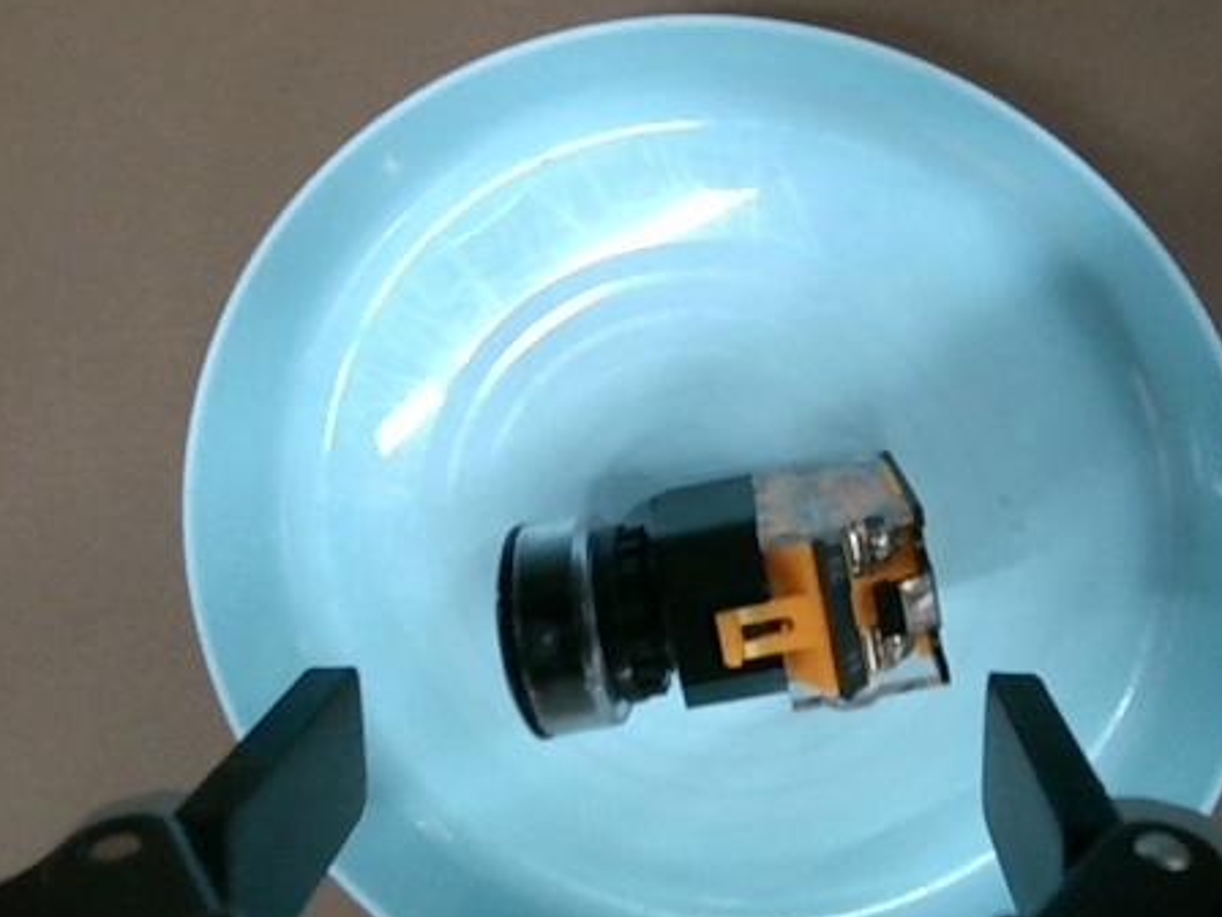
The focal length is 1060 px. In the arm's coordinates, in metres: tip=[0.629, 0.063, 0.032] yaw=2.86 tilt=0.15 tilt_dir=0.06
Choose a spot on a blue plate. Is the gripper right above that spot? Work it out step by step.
Blue plate: at (636, 257)
Where the gripper would land: (712, 633)
Offset right in the picture ≈ -0.010 m
Offset up in the picture ≈ 0.071 m
Picture right, in the arm's axes = (cos(yaw), sin(yaw)) = (cos(2.86), sin(2.86)) = (-0.961, 0.278)
Picture up, in the arm's axes = (-sin(yaw), cos(yaw)) = (-0.278, -0.961)
Move = offset right × picture right + offset up × picture up = -0.010 × (-0.961, 0.278) + 0.071 × (-0.278, -0.961) = (-0.010, -0.071) m
Goal = tip + move = (0.629, 0.063) + (-0.010, -0.071) = (0.619, -0.008) m
Distance to move = √((-0.010)² + (-0.071)²) = 0.072 m
Lined up (within 0.02 m)? 0.072 ≥ 0.02, so no
